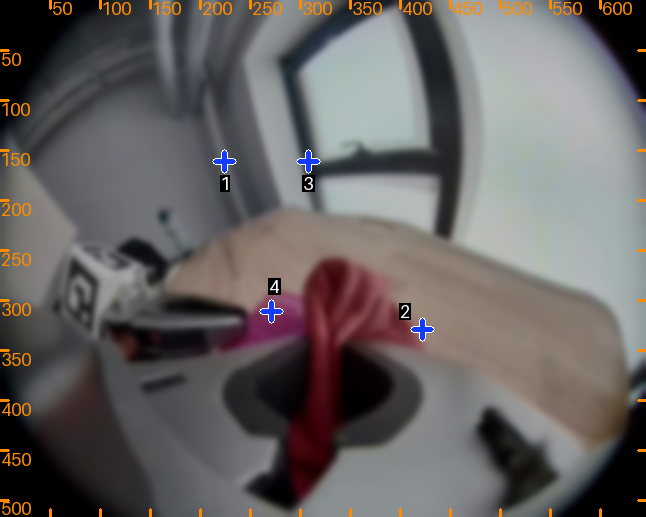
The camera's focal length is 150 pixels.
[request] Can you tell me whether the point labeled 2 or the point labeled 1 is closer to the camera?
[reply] point labeled 2
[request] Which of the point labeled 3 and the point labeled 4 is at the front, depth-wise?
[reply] point labeled 4
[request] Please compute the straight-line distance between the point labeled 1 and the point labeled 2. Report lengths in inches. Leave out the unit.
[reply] 68.5
